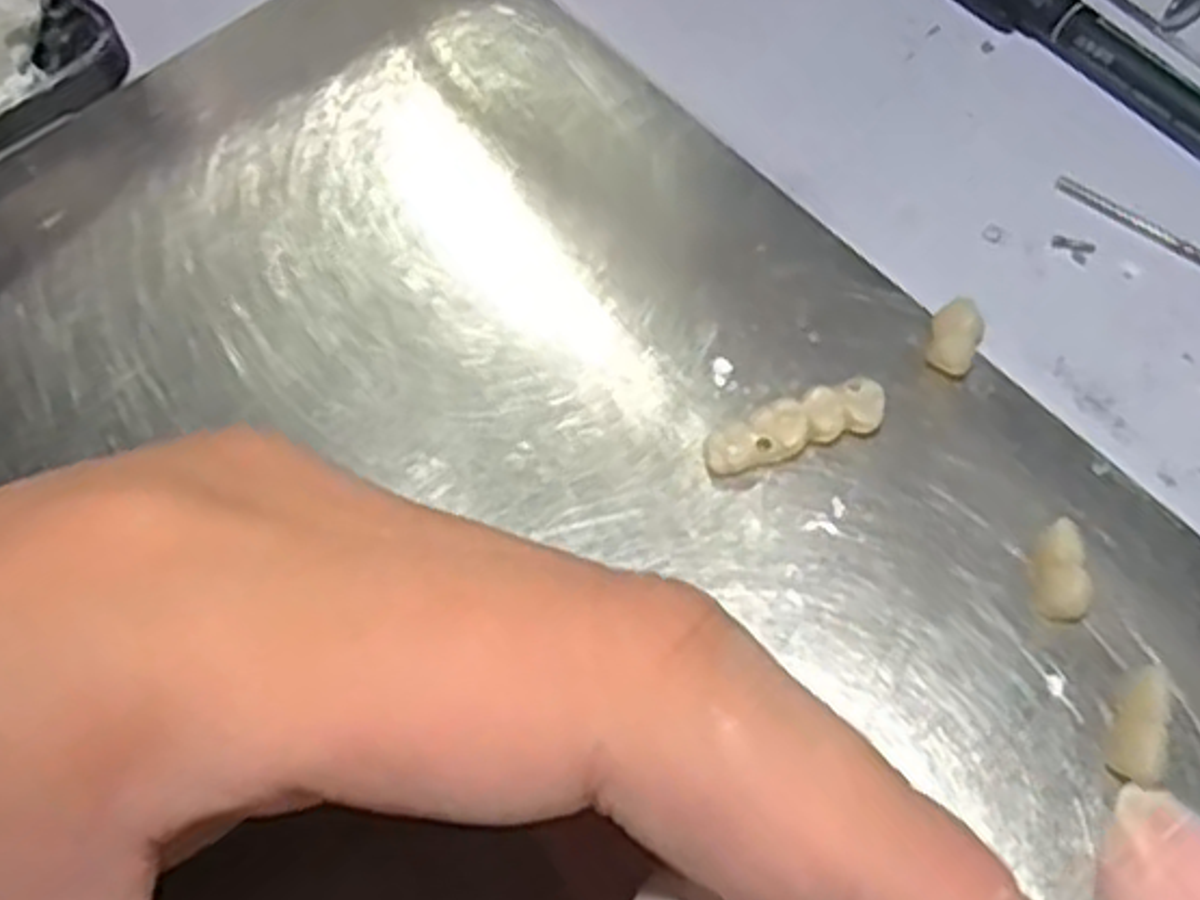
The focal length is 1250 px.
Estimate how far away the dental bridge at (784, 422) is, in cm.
21.1
